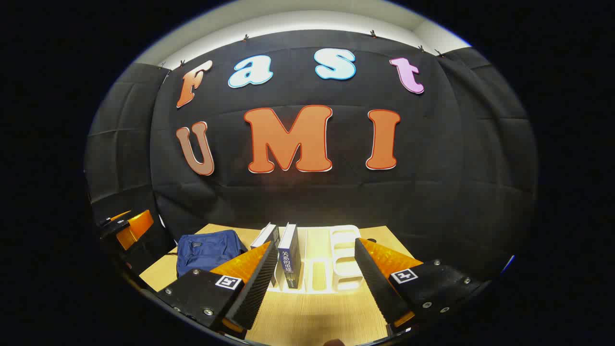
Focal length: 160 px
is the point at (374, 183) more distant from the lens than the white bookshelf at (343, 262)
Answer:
Yes
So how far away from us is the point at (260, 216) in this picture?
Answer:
0.75m
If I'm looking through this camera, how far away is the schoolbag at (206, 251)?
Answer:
0.45m
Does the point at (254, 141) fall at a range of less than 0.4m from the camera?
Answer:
No
